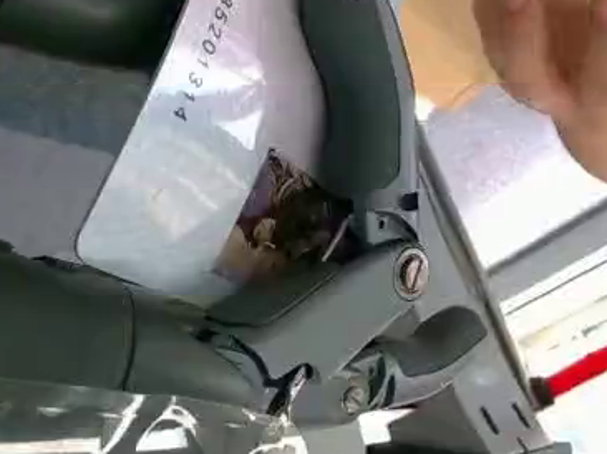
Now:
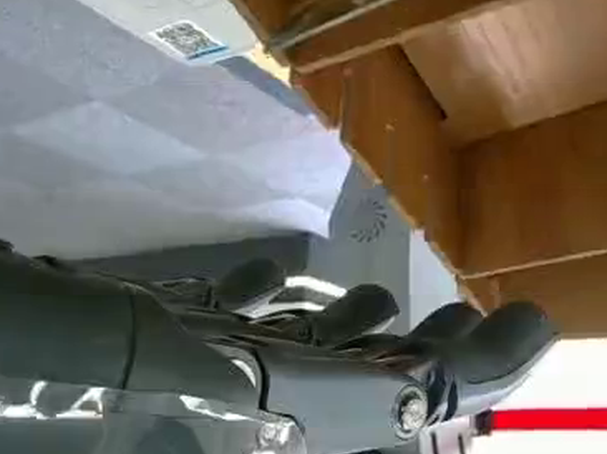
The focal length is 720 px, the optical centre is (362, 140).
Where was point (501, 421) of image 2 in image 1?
[558, 382]
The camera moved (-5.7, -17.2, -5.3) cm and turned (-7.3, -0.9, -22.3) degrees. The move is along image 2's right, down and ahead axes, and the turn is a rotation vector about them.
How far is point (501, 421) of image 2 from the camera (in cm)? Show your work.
Same point in image 1: (558, 382)
Lens distortion: small
With the camera's turn undone = (558, 382) rotated by (7.3, 0.9, 22.3) degrees = (476, 342)
Shift in y = 342 - 421 = -79 px
Pixels from centre = 342 - 140 = 202 px
Depth = (focal length · move down - pixels from centre · move ahead) / shift = (720 · (-17.2) - 202 · (-5.3)) / (-79) = (-12384 - (-1070.6)) / (-79) = -11313.4 / (-79) = 143.2 cm
